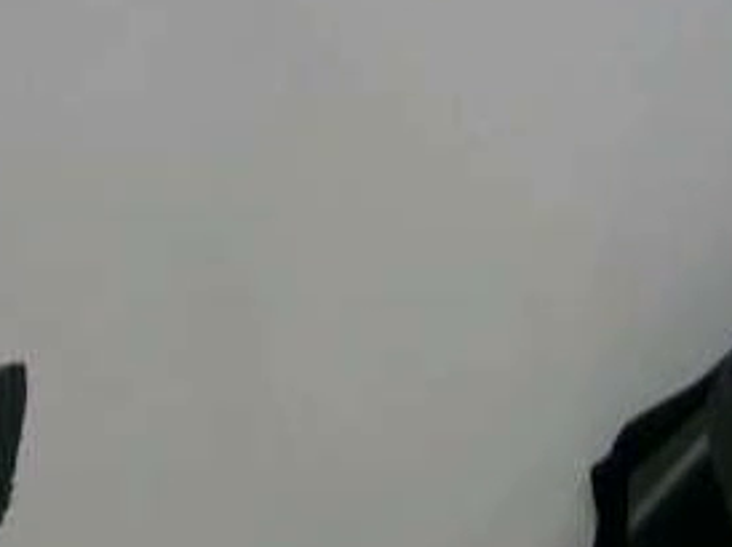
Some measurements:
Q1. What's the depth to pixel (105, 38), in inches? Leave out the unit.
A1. 17.4

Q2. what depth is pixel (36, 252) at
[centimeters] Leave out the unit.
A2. 44.1

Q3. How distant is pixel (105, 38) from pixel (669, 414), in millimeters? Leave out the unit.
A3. 329

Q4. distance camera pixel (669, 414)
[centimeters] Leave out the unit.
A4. 47.6

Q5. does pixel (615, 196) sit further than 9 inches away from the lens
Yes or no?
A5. yes

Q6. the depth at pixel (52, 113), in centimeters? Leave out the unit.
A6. 44.0

